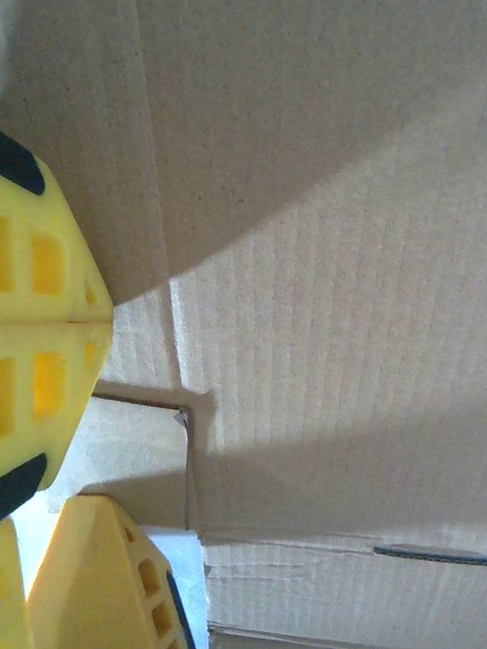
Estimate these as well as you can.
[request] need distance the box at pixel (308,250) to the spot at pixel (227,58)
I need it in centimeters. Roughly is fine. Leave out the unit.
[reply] 4
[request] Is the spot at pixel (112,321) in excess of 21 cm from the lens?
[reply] no
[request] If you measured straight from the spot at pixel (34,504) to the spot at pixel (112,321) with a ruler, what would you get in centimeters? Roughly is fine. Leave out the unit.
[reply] 9
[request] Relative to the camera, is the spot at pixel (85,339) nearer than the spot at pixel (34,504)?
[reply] yes
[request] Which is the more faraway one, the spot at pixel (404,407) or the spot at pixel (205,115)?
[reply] spot at pixel (404,407)
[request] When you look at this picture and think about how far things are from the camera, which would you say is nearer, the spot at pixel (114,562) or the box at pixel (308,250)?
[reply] box at pixel (308,250)
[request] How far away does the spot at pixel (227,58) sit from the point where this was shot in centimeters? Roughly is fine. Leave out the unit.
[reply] 6
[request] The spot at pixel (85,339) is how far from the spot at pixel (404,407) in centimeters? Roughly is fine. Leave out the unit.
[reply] 7
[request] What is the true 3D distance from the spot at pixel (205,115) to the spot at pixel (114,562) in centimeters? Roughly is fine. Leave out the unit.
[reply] 12
